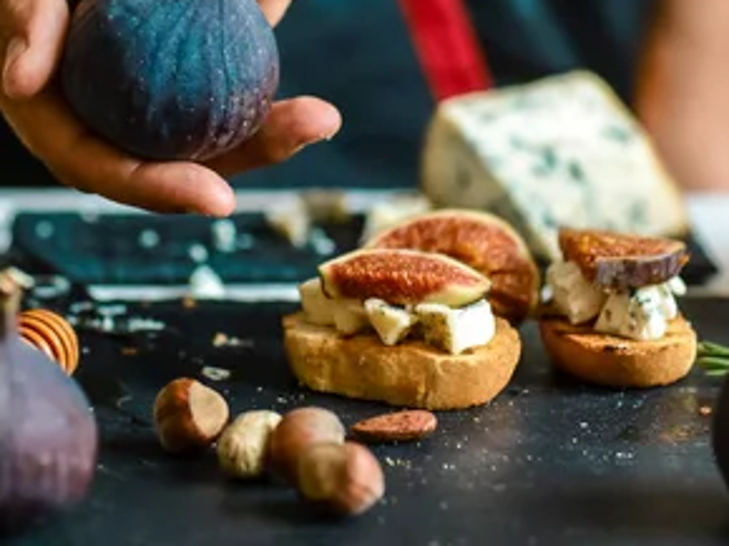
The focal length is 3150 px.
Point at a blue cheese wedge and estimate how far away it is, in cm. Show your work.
Pixel: (551, 162)
Edges: (428, 134), (679, 192)
Size in the image = √((679 − 428)² + (192 − 134)²) = 258 px
Real size ≈ 8.8 cm
Distance from the camera = focal length × real size / size in the image = 3150 × 8.8 / 258 = 107.4 cm
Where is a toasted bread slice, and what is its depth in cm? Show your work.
Pixel: (398, 366)
Edges: (285, 353), (511, 376)
Size in the image = √((511 − 285)² + (376 − 353)²) = 227 px
Real size ≈ 6.3 cm
Distance from the camera = focal length × real size / size in the image = 3150 × 6.3 / 227 = 87.4 cm
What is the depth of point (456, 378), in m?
0.87
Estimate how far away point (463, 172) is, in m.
1.07
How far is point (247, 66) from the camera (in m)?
0.85
